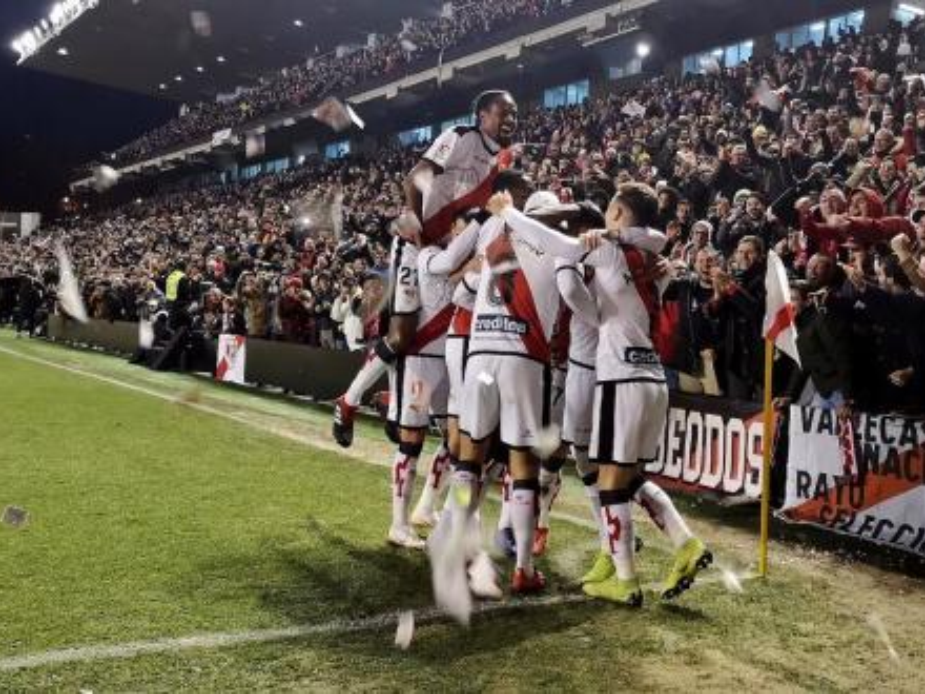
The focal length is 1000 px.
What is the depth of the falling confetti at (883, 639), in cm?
512.5
